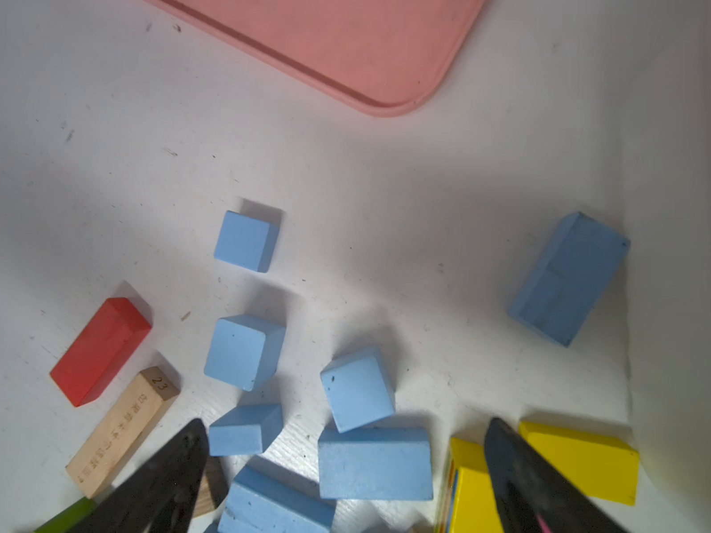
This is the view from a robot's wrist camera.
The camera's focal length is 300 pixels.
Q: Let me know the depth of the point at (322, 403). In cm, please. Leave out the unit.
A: 18.0
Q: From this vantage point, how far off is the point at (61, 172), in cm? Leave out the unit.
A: 21.2
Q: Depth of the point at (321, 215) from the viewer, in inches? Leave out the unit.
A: 7.4
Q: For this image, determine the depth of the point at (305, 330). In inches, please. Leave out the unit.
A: 7.3
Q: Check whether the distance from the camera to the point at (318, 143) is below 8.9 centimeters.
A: no
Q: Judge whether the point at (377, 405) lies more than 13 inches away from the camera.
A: no
